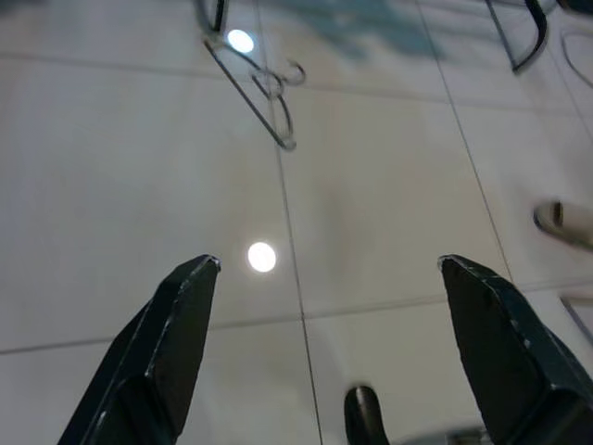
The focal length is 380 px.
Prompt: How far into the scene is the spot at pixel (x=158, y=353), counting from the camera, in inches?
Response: 2.8

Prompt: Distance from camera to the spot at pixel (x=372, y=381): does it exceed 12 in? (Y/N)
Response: Y.

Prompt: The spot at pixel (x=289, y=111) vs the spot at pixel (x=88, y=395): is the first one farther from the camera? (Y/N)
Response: Y.

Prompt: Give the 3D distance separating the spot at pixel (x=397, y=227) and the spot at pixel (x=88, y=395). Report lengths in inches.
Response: 33.2

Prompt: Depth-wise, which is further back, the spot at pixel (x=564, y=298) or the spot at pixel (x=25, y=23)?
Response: spot at pixel (x=564, y=298)

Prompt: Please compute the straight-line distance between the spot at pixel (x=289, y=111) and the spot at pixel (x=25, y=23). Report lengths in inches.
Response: 23.8

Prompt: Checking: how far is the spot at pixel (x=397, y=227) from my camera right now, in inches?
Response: 34.1

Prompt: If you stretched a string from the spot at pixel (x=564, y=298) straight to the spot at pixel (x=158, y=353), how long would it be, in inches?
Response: 45.8

